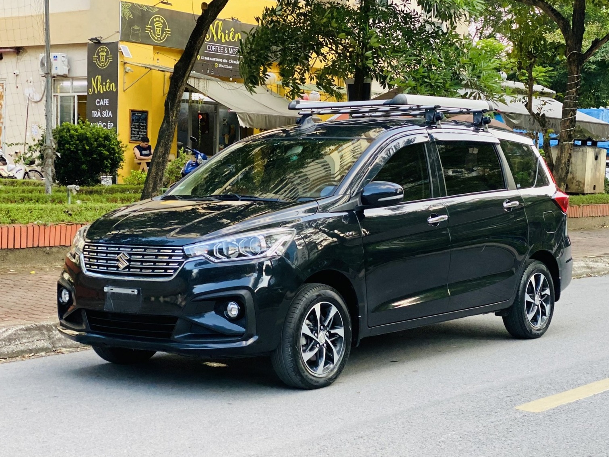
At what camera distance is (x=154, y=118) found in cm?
2486

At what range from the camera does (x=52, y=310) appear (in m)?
8.23

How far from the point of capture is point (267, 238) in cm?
577

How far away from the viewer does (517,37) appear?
71.1 feet

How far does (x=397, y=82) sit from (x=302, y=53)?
6.12 feet

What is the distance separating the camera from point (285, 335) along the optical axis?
19.0 ft

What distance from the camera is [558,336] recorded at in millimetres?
8346

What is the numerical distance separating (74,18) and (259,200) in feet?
63.6

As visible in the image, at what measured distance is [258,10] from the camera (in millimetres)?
26354

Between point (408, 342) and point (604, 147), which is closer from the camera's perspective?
point (408, 342)

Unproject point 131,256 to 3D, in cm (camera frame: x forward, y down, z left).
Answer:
(580, 17, 107)

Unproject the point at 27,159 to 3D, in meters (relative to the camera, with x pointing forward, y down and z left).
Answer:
(22.94, -1.68, 6.75)

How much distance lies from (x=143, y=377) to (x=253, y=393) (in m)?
0.90

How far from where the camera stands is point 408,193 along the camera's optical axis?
6809 mm

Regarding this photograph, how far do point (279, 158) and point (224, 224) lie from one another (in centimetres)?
125

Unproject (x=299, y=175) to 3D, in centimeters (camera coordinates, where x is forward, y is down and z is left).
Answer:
(662, -37, 4)

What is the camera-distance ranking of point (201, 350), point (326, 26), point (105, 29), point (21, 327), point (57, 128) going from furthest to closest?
point (105, 29) → point (57, 128) → point (326, 26) → point (21, 327) → point (201, 350)

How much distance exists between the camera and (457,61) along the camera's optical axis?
42.8ft

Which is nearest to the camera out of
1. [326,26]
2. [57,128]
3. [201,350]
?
[201,350]

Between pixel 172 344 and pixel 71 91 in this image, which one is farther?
pixel 71 91

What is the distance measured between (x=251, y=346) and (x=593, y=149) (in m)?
23.1

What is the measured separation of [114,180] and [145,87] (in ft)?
17.2

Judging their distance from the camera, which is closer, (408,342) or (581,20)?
(408,342)
